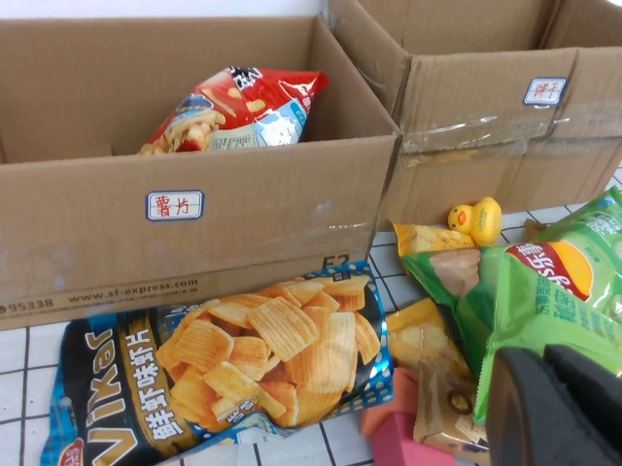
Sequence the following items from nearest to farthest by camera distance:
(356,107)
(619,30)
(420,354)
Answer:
1. (420,354)
2. (356,107)
3. (619,30)

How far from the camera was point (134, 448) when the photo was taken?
36.1 cm

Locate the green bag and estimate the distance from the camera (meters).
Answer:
(544, 282), 0.398 meters

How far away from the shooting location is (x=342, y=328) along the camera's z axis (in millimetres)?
377

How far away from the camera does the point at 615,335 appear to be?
0.38 meters

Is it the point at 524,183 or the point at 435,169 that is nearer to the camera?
the point at 435,169

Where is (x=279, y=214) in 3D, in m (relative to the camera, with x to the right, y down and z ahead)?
(-0.021, -0.020, 0.441)

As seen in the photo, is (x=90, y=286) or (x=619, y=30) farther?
(x=619, y=30)

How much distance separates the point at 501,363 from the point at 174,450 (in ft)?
0.99

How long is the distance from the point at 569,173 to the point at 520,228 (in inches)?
2.88

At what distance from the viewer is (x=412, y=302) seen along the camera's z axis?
510 mm

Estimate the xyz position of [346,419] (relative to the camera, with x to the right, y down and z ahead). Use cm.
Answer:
(2.8, 12.8, 41.8)

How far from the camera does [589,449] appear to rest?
0.248 ft

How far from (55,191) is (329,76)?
0.28 m

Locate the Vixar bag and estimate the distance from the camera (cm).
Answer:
(243, 368), 36.9 cm

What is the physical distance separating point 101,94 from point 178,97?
0.07 meters

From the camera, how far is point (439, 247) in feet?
1.76

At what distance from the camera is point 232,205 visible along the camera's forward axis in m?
0.42

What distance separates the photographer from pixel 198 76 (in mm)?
578
